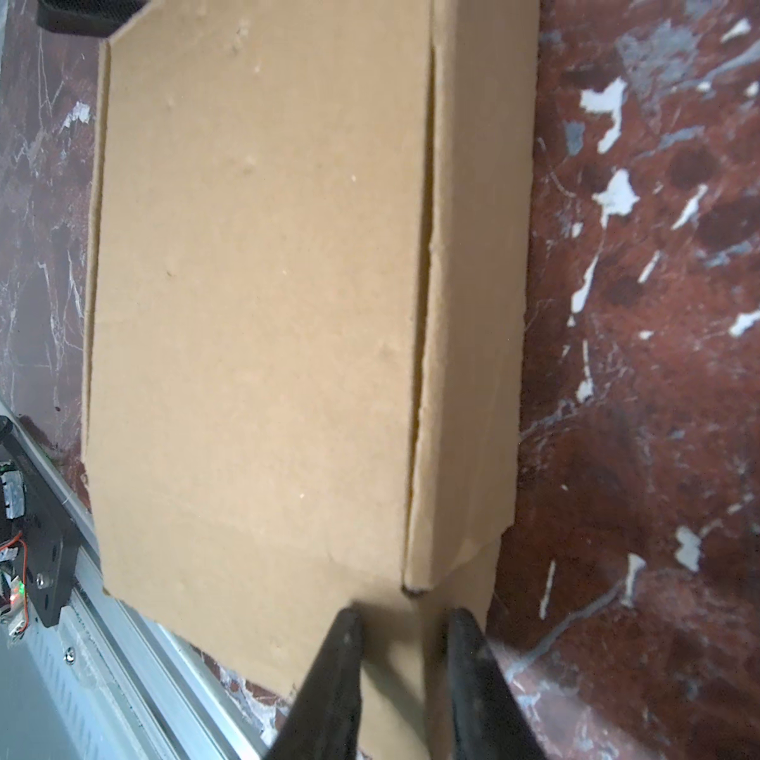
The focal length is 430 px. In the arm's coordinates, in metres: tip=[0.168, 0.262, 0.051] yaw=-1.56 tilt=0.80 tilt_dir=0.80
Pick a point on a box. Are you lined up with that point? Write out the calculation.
Box: at (315, 170)
Spot straight below the gripper: (393, 628)
Gap right in the image: about -0.013 m
Gap up in the image: about 0.095 m
Image right, in the arm's axes = (cos(yaw), sin(yaw)) = (cos(-1.56), sin(-1.56)) = (0.011, -1.000)
Image up, in the arm's axes = (-sin(yaw), cos(yaw)) = (1.000, 0.011)
Move = gap right * image right + gap up * image up = -0.013 * (0.011, -1.000) + 0.095 * (1.000, 0.011) = (0.095, 0.014) m
Goal = tip + move = (0.168, 0.262) + (0.095, 0.014) = (0.263, 0.276) m
Length of the move = sqrt(0.095^2 + 0.014^2) = 0.096 m
Lined up (within 0.02 m)? 0.096 >= 0.02, so no
